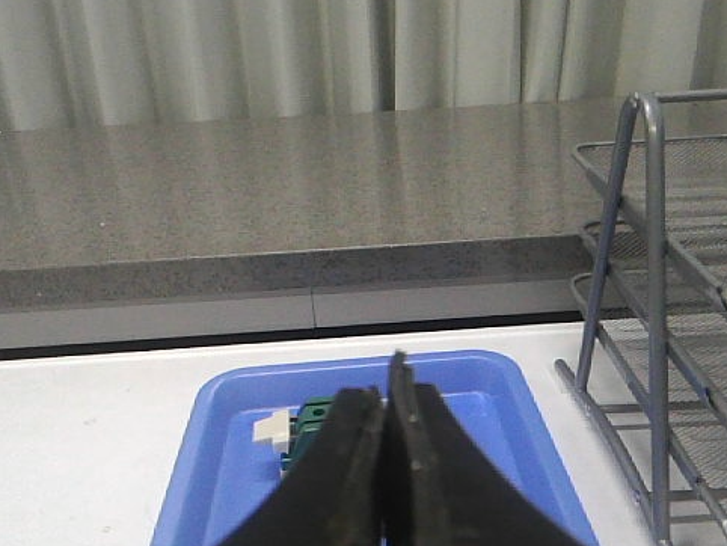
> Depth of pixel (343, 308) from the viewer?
Roughly 73.6cm from the viewpoint.
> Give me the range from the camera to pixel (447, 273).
Looks like 71.7cm.
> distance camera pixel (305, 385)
Depth: 62.3cm.
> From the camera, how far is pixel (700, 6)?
123.0cm from the camera.
